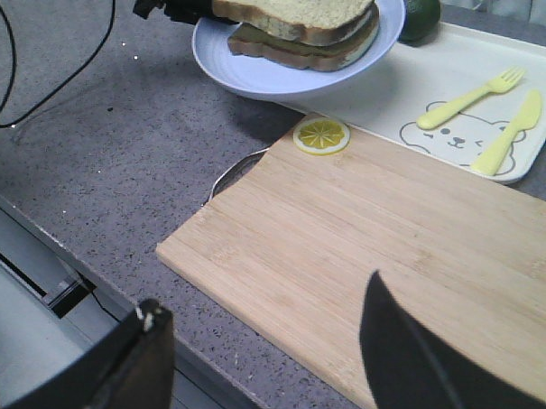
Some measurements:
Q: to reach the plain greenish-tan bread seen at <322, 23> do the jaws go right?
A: yes
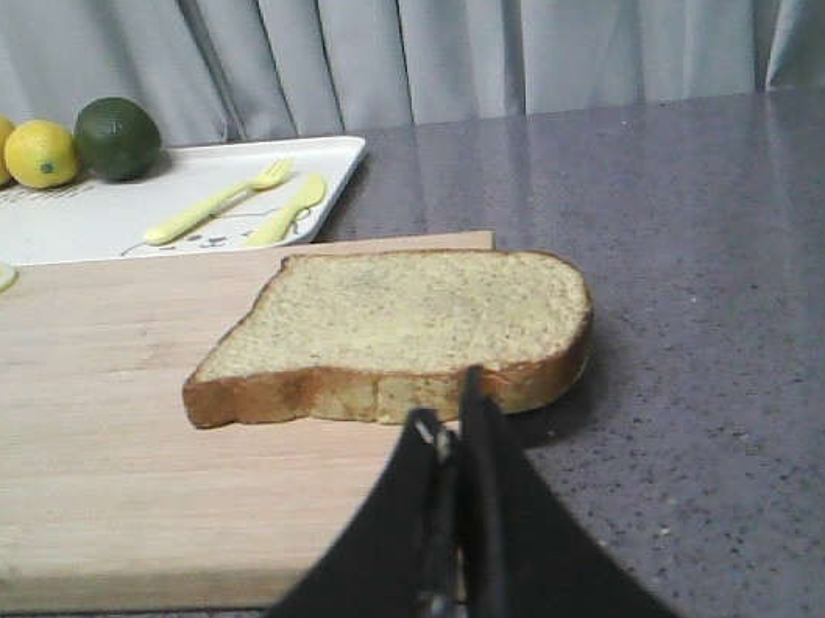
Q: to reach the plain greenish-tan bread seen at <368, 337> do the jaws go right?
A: no
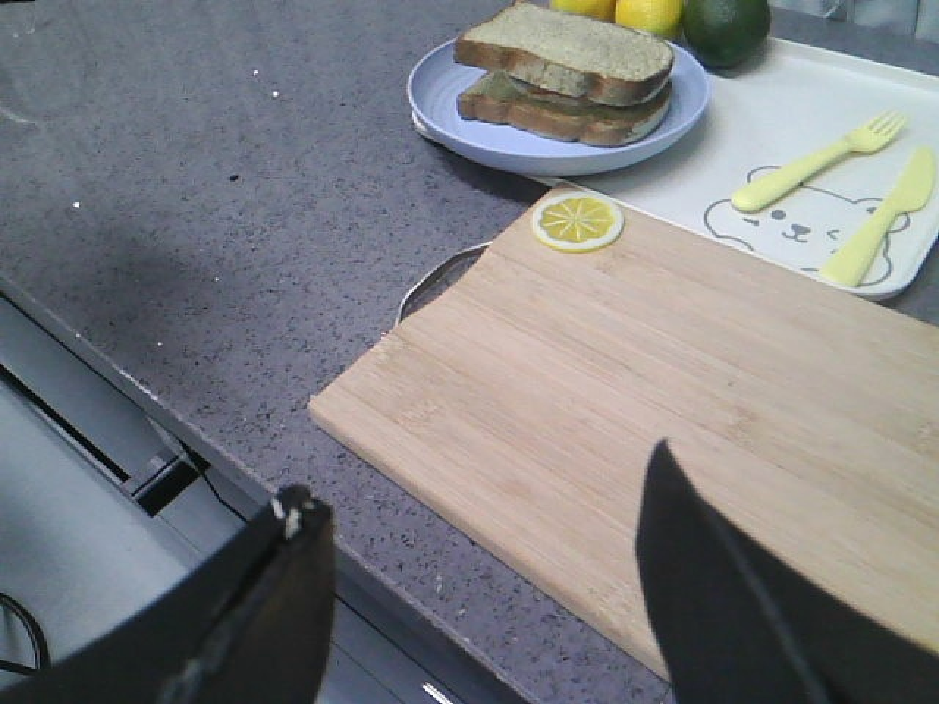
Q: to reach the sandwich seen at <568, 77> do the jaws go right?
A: yes
